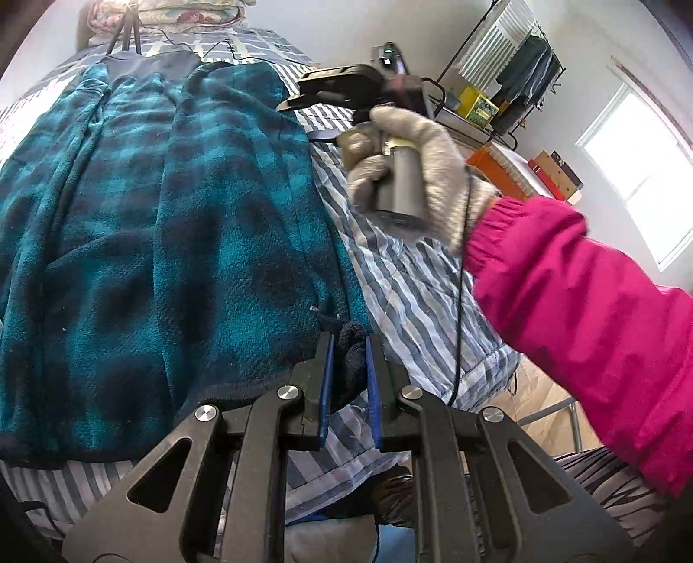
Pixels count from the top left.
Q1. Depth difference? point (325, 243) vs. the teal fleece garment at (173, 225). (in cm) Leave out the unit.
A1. 4.1

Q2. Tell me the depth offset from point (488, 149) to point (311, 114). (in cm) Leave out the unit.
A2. -108.7

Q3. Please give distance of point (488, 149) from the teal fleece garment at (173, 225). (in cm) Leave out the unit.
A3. 185.8

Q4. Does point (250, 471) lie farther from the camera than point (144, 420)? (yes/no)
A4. no

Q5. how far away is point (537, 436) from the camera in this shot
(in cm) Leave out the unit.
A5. 67.7

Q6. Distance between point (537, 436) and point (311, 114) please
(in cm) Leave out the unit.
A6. 120.8

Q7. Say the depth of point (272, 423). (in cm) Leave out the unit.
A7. 6.2

